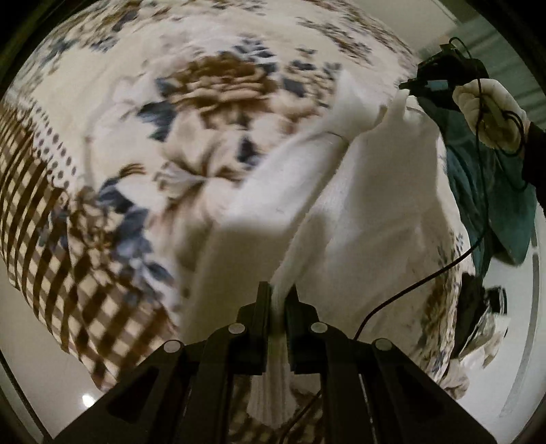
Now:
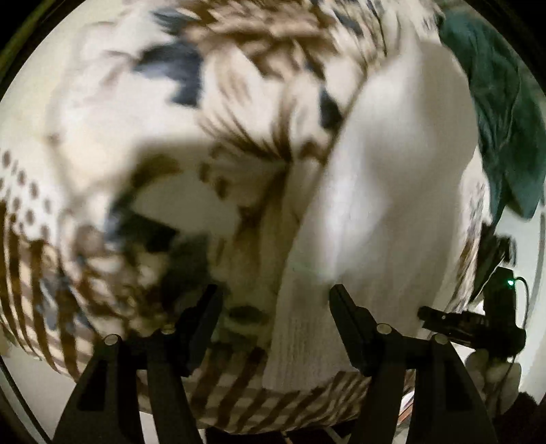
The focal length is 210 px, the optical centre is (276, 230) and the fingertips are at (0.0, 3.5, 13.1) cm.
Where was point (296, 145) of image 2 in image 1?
[213, 169]
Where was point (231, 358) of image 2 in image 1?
[140, 304]
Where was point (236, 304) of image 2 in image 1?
[154, 261]
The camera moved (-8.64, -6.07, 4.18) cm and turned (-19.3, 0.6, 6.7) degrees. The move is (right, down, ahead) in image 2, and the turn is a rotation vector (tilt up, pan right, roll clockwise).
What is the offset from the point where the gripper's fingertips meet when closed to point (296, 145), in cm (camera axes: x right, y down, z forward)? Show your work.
Same point in image 1: (213, 169)
Lens distortion: small
Corrected for the turn = (213, 169) rotated by (19.3, -0.6, -6.7) degrees = (187, 90)
Parallax in x = 187 - 296 = -109 px
Pixels from centre = 187 - 276 = -89 px
Depth = (focal length × move right - pixels from centre × move ahead) / parallax = (210 × (-8.64) - (-89) × 4.18) / (-109) = (-1814.4 - (-372.02)) / (-109) = -1442.38 / (-109) = 13.2 cm
Right of the camera ≈ 1.3 cm
Down from the camera ≈ -5.7 cm
From the fingertips = (right, down, depth) - fingertips = (1.3, -5.7, 13.2) - (0.0, 3.5, 13.1) = (1.3, -9.2, 0.1) cm
Between the fingers? no
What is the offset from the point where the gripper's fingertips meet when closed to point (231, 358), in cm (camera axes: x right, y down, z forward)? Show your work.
Same point in image 1: (140, 304)
Lens distortion: noticeable, but triangulation still works here
Corrected for the turn = (140, 304) rotated by (19.3, -0.6, -6.7) degrees = (151, 245)
Parallax in y = 245 - 358 = -113 px
Pixels from centre = 245 - 230 = 15 px
Depth = (focal length × move down - pixels from centre × move ahead) / parallax = (210 × (-6.07) - 15 × 4.18) / (-113) = (-1274.7 - 62.7) / (-113) = -1337.4 / (-113) = 11.8 cm
Right of the camera ≈ -3.0 cm
Down from the camera ≈ 8.4 cm
From the fingertips = (right, down, depth) - fingertips = (-3.0, 8.4, 11.8) - (0.0, 3.5, 13.1) = (-3.0, 4.9, -1.3) cm
Between the fingers? no
